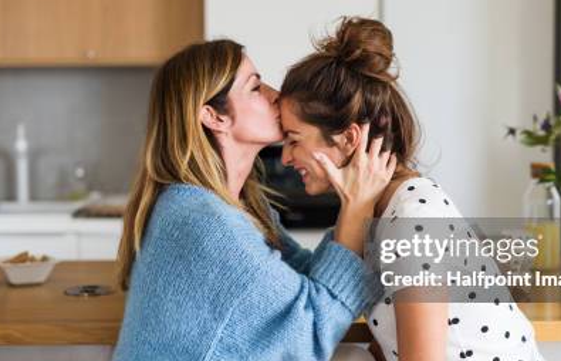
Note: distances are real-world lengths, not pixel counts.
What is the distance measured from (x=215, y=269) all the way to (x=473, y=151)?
2.67 m

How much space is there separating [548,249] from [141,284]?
1.15 meters

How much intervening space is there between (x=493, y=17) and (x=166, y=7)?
4.70 feet

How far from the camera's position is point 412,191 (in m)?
1.82

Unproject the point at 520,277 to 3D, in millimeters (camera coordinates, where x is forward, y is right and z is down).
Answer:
(2384, 580, 235)

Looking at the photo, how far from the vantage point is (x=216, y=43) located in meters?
2.06

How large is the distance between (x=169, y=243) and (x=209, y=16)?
247 cm

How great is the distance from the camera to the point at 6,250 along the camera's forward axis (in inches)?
166

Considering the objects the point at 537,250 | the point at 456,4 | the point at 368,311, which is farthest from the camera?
the point at 456,4

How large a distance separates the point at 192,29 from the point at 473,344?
2851mm

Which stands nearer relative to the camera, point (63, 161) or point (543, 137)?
point (543, 137)

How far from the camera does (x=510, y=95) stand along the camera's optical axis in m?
4.26

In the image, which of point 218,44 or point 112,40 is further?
point 112,40

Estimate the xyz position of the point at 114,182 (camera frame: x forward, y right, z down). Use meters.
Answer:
(4.92, -0.83, 0.01)

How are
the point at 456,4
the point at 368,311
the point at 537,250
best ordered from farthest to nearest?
the point at 456,4 → the point at 537,250 → the point at 368,311

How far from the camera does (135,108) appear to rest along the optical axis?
16.1 feet

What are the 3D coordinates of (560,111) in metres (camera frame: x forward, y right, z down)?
(4.31, 1.23, -0.30)

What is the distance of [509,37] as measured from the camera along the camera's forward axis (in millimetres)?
4233

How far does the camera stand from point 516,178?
14.1 feet

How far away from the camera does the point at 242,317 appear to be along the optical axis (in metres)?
1.80

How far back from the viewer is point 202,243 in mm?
1812

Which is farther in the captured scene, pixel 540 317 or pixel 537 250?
pixel 537 250

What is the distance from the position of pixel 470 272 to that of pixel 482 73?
2566 millimetres
